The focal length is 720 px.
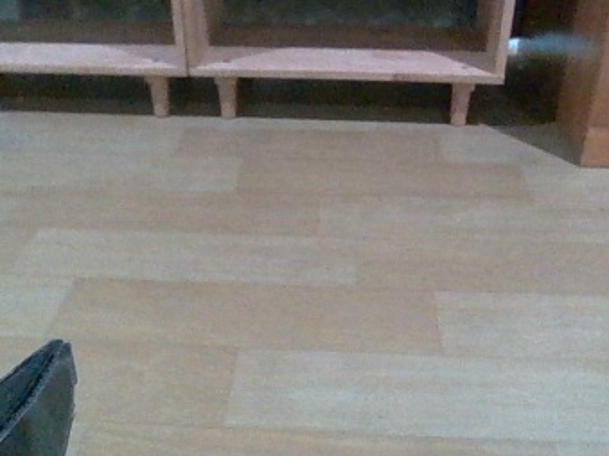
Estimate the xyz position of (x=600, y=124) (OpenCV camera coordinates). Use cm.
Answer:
(50.1, -17.5, 120.2)

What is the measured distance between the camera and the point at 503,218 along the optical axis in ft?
3.641

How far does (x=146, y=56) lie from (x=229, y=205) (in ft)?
1.482

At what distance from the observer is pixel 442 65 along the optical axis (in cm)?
136.3

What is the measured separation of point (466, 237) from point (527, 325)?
200mm

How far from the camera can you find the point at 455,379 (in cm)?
82.1

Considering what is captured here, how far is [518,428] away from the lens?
76.4 centimetres

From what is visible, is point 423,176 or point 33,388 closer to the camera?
point 33,388

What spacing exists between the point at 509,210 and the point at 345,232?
0.877 feet

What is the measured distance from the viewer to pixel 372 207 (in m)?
1.132

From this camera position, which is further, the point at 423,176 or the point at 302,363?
the point at 423,176

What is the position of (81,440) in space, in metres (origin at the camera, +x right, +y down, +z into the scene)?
(-0.231, 0.221, 0.746)

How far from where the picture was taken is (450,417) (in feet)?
2.544

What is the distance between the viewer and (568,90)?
127.9 centimetres

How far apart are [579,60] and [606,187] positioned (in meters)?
0.229

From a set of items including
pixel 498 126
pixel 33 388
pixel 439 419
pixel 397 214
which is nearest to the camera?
pixel 33 388

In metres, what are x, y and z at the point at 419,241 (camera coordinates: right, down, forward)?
(0.168, 0.019, 1.051)

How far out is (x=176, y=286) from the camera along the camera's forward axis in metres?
0.959

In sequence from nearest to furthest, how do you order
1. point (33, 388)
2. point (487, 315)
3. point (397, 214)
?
point (33, 388) → point (487, 315) → point (397, 214)

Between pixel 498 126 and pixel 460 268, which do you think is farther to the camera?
pixel 498 126

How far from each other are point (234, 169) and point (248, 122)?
173mm

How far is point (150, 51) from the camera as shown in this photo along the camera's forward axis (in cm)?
142.3

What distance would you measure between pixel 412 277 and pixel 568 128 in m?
0.516
